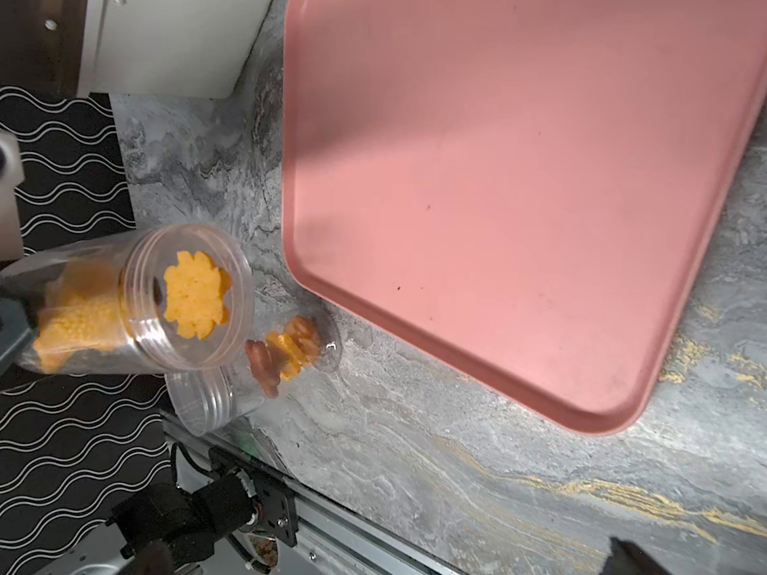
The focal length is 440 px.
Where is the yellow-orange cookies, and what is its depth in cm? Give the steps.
Location: (195, 292)
Edges: (197, 252), (197, 337)
Span in the image = 337 − 252 = 85 px
Actual span ≈ 3.8 cm
Distance = focal length × actual span / span in the image = 440 × 3.8 / 85 = 19.7 cm
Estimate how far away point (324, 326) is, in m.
0.402
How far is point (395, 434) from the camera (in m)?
0.367
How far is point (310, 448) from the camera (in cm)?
46.6
